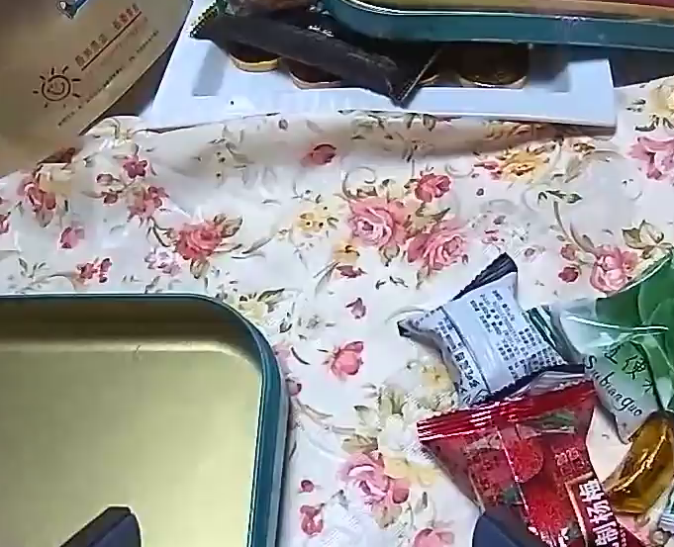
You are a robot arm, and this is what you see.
1. Farther one, the point at [605, 71] or the point at [404, 357]? Reply in plain English.
As for the point at [605, 71] and the point at [404, 357], the farther away is the point at [605, 71].
2. Farther one, the point at [560, 494] or the point at [665, 195]? Reply in plain English.
As for the point at [560, 494] and the point at [665, 195], the farther away is the point at [665, 195].
3. How far from the camera would you say the point at [558, 147] is? Measure in mm. No need to be exact. Reply in plain English.
The range from the camera to the point at [558, 147] is 337 mm.
4. camera to the point at [107, 334] distance pls
Measure in mm. No need to be exact. Reply in plain English.
From the lens, the point at [107, 334] is about 315 mm away.
